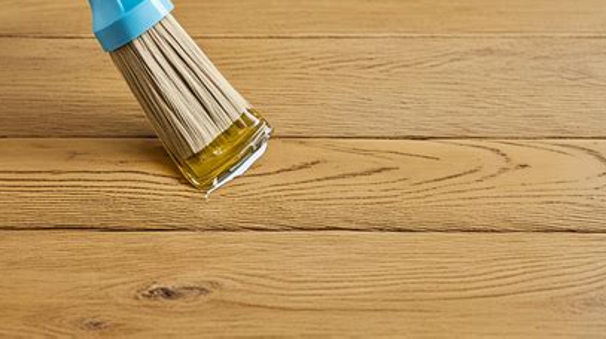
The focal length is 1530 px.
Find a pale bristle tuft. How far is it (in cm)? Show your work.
Position in the image: (179, 88)
Edge pixels: (140, 36), (213, 139)
Apparent span = √((213 − 140)² + (139 − 36)²) = 126 px
Actual span ≈ 5.0 cm
Depth = focal length × actual span / apparent span = 1530 × 5.0 / 126 = 60.7 cm
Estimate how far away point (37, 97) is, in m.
0.65
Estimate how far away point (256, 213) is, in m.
0.60
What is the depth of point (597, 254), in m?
0.59
